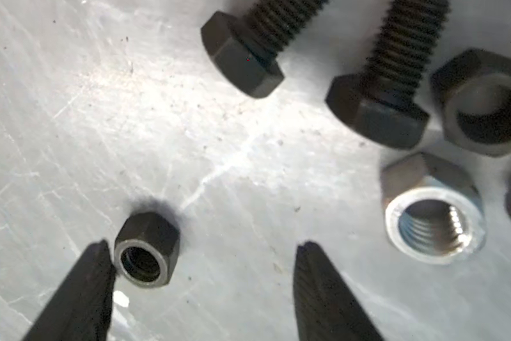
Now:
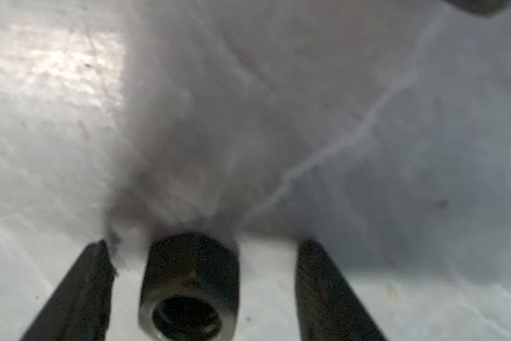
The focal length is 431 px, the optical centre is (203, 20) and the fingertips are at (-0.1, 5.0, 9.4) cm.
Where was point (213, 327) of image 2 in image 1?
[157, 272]
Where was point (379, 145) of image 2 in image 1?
[253, 167]
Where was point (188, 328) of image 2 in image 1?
[142, 271]
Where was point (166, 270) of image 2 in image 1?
[130, 230]
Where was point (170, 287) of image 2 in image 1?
[131, 240]
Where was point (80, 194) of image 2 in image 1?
[87, 181]
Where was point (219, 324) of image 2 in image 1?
[159, 269]
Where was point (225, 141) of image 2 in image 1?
[165, 156]
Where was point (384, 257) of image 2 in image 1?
[267, 243]
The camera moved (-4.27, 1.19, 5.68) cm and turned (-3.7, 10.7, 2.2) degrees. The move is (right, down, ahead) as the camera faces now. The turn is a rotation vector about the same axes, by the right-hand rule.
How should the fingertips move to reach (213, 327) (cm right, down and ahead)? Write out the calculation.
In image 1: (157, 272)
Lens distortion: small
With the camera's turn undone = (157, 272) rotated by (3.7, -10.7, -2.2) degrees = (86, 247)
Shift in x = 86 - 213 = -127 px
Pixels from centre = 86 - 203 = -117 px
Depth = (focal length * move right - pixels from centre * move ahead) / shift = (431 * (-4.27) - (-117) * 5.68) / (-127) = (-1840.37 - (-664.56)) / (-127) = -1175.81 / (-127) = 9.3 cm
Right of the camera ~ 0.2 cm
Down from the camera ~ 6.2 cm
From the fingertips = (right, down, depth) - fingertips = (0.2, 6.2, 9.3) - (-0.1, 5.0, 9.4) = (0.3, 1.2, -0.1) cm
Would the fingertips close on that exact spot? yes
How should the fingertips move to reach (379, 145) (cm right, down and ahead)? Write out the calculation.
In image 1: (253, 167)
Lens distortion: small
With the camera's turn undone = (253, 167) rotated by (3.7, -10.7, -2.2) degrees = (177, 135)
Shift in x = 177 - 379 = -202 px
Pixels from centre = 177 - 203 = -26 px
Depth = (focal length * move right - pixels from centre * move ahead) / shift = (431 * (-4.27) - (-26) * 5.68) / (-202) = (-1840.37 - (-147.68)) / (-202) = -1692.69 / (-202) = 8.4 cm
Right of the camera = (x - centre x) * depth / focal length = (379 - 203) * 8.4 / 431 = 3.4 cm
Down from the camera = (y - centre y) * depth / focal length = (145 - 20) * 8.4 / 431 = 2.4 cm
From the fingertips = (right, down, depth) - fingertips = (3.4, 2.4, 8.4) - (-0.1, 5.0, 9.4) = (3.5, -2.6, -1.0) cm
Would the fingertips close on that exact spot? no
